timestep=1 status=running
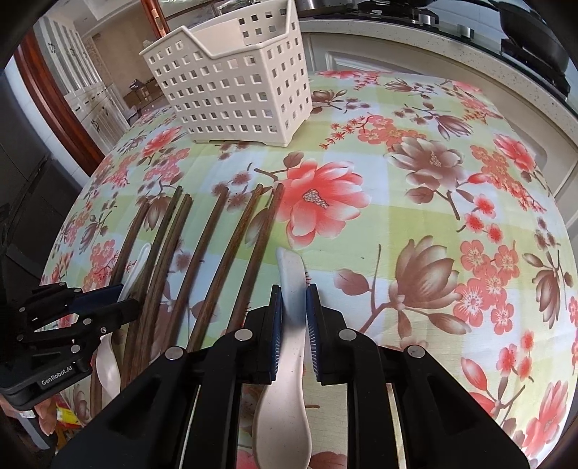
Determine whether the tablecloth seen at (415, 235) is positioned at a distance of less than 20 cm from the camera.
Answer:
yes
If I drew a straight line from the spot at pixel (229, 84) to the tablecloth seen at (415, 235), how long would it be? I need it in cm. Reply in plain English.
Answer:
approx 19.5 cm
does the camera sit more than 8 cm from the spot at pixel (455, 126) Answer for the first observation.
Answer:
yes
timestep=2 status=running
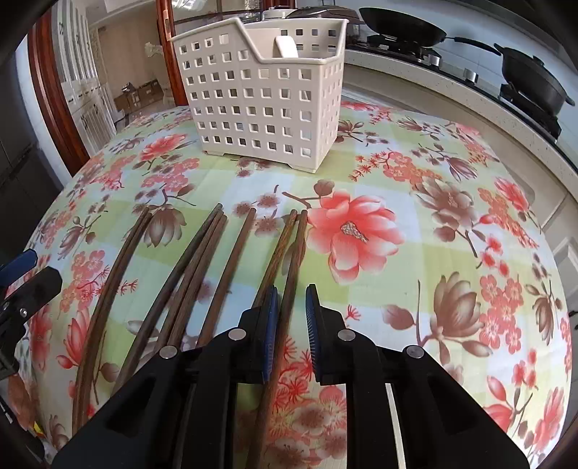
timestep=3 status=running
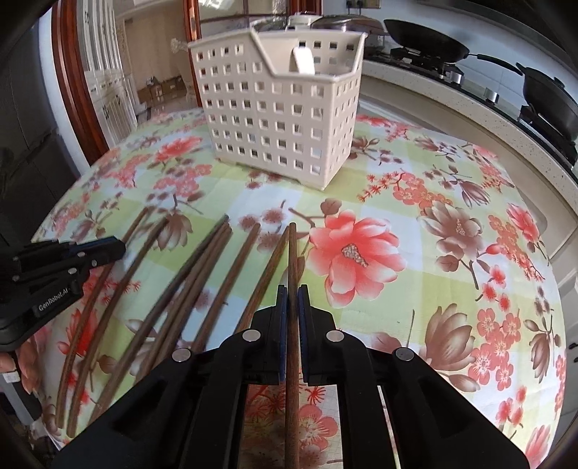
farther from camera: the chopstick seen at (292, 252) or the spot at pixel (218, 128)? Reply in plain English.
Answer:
That would be the spot at pixel (218, 128).
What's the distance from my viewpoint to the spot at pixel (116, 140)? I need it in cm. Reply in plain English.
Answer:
The spot at pixel (116, 140) sits about 134.7 cm away.
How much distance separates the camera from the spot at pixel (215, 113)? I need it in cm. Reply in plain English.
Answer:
I'd estimate 19.3 cm.
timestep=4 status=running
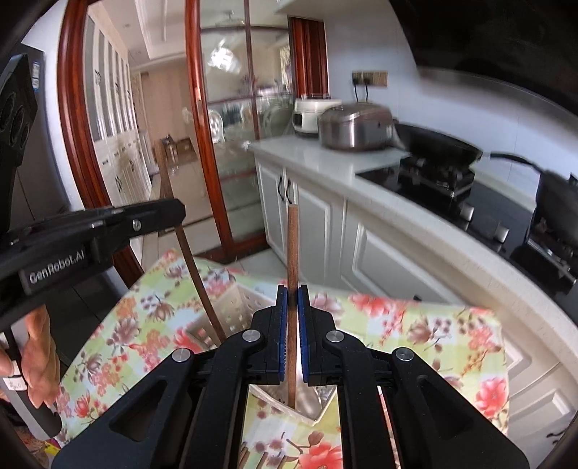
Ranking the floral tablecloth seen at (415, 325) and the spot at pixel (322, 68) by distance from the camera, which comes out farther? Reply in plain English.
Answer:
The farther one is the spot at pixel (322, 68).
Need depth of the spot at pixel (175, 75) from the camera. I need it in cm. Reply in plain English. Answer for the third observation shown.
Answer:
Its depth is about 389.0 cm.
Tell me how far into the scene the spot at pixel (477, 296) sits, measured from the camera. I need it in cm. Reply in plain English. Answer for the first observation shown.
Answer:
Close to 10.6 cm.
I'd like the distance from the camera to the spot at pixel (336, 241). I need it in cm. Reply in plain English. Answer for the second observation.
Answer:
It's roughly 15.8 cm from the lens.
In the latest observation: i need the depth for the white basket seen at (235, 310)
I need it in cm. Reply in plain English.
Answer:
It's roughly 24.1 cm from the lens.
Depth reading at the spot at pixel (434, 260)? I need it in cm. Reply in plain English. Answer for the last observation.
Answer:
Roughly 41.4 cm from the viewpoint.
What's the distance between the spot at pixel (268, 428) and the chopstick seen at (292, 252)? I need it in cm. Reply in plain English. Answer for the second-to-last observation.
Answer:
roughly 11.9 cm
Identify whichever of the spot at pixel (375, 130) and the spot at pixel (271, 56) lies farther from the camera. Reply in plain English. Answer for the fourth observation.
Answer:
The spot at pixel (271, 56) is deeper.
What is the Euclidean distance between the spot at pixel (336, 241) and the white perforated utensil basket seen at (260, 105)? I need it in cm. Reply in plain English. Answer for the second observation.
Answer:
That's roughly 12.9 cm.
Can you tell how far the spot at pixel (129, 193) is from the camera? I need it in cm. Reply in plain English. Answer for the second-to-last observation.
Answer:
The spot at pixel (129, 193) sits about 22.6 cm away.
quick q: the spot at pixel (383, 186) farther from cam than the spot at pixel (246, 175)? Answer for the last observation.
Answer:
no
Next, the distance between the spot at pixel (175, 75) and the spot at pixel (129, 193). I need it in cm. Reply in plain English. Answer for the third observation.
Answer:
I get 606.0 cm.
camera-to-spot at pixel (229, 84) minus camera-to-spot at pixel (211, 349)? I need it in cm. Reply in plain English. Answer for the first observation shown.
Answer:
9.0 cm, approximately.
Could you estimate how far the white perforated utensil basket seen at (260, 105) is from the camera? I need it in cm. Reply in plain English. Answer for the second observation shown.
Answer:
It's about 16.4 cm away.
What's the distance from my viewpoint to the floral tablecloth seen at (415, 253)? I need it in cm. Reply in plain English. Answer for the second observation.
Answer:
Approximately 14.8 cm.
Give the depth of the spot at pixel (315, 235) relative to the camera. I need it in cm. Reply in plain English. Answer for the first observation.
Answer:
Around 15.3 cm.
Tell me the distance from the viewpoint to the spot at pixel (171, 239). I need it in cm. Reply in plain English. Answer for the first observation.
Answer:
That's 17.4 cm.
